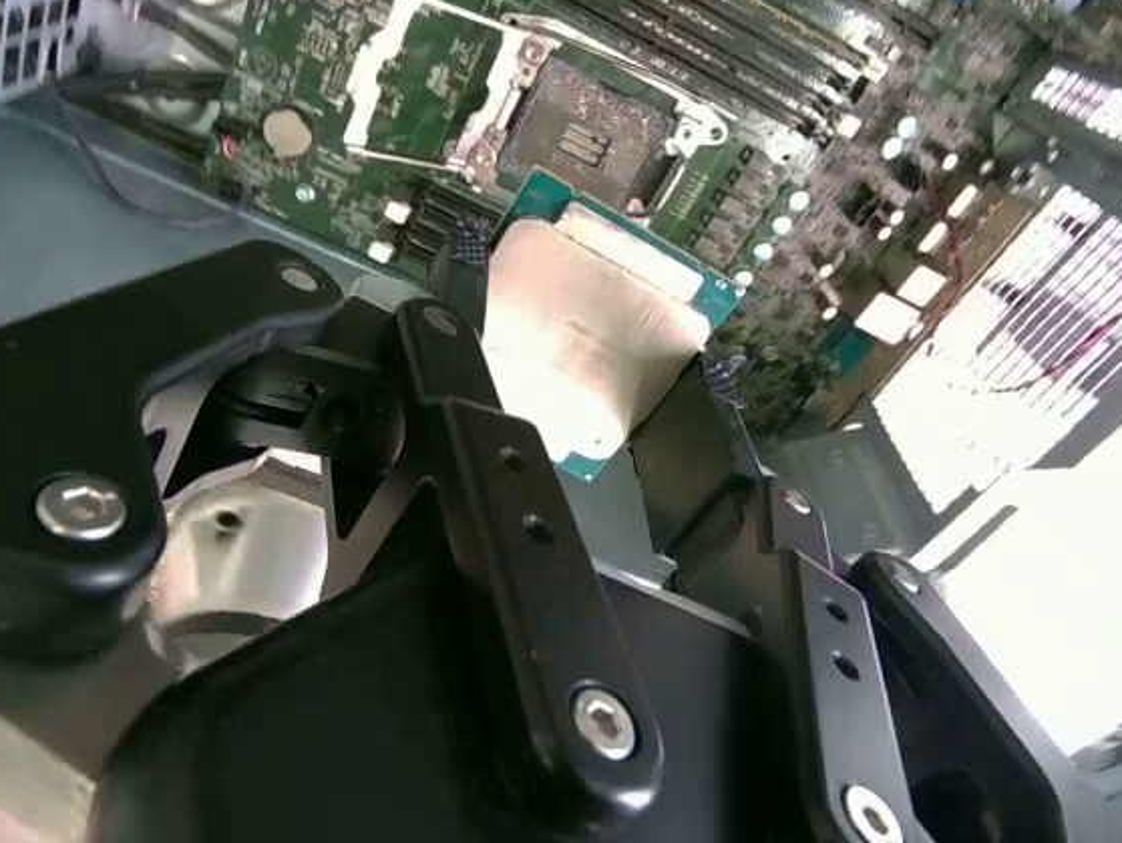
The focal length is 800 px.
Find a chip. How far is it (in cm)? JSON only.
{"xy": [586, 131], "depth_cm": 33.0}
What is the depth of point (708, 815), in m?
0.07
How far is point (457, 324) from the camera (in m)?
0.11
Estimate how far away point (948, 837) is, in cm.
8.8
